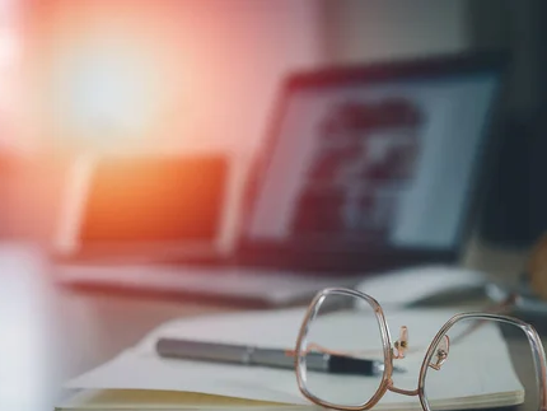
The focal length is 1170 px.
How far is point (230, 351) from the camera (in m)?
0.57
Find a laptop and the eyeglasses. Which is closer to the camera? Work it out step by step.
Laptop: pixel (300, 188), depth ~ 104.4 cm
Eyeglasses: pixel (452, 368), depth ~ 54.8 cm
Comparison: 54.8 < 104.4
Closer: eyeglasses
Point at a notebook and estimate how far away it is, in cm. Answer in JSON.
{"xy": [279, 387], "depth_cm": 53.3}
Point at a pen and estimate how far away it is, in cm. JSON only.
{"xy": [265, 355], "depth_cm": 56.5}
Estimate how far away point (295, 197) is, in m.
1.05
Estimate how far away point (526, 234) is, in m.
1.41
